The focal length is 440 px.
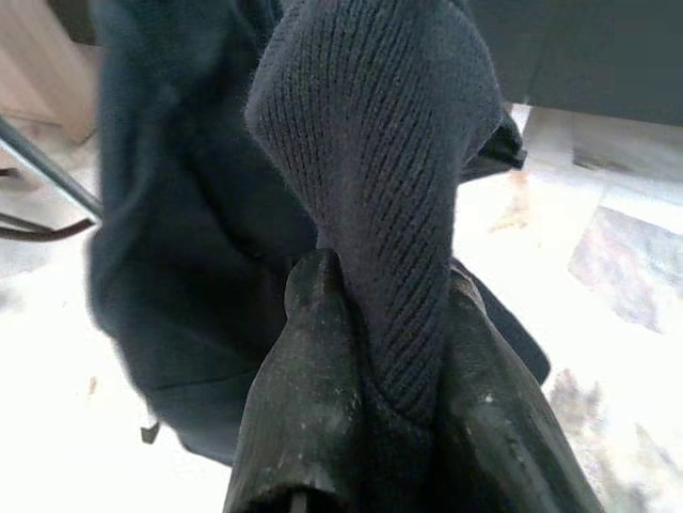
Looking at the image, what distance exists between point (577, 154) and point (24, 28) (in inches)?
51.43

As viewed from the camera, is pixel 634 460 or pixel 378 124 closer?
pixel 378 124

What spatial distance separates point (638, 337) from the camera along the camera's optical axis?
763 mm

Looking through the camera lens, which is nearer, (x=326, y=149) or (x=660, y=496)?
(x=326, y=149)

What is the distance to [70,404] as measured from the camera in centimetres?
78.8

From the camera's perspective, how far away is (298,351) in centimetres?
5.8

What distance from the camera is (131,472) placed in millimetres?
712

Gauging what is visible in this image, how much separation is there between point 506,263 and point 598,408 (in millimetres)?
303

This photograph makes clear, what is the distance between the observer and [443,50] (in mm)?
61

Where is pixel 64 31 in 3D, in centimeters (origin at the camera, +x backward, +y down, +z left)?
(-106.2, -54.8, 68.4)

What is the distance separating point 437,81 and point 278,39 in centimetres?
2.8

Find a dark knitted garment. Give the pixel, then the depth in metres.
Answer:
[363, 182], 0.061 metres

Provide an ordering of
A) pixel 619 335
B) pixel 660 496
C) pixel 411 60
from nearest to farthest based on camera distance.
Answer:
pixel 411 60 < pixel 660 496 < pixel 619 335

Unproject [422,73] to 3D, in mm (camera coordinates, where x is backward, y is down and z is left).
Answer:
(-59, -25, -11)

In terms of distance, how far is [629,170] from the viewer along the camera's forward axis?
0.974m

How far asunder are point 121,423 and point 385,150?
2.831 ft

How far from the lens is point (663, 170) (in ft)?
3.165

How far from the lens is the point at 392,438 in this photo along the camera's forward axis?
0.185ft
